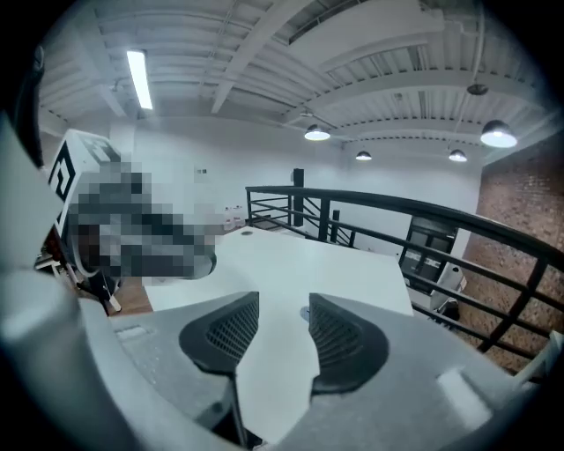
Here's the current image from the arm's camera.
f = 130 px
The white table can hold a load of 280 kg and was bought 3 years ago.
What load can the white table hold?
The white table can hold a load of 280 kg.
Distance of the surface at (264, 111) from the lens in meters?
2.82 metres
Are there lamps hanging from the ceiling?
Yes, several are hanging there.
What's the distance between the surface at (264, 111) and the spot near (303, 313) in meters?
4.10 metres
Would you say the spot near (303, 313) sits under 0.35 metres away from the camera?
yes
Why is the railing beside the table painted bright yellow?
It isn't yellow; the railing is black.
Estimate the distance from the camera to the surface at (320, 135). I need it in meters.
2.24 metres
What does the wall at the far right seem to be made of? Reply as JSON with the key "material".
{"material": "brick"}
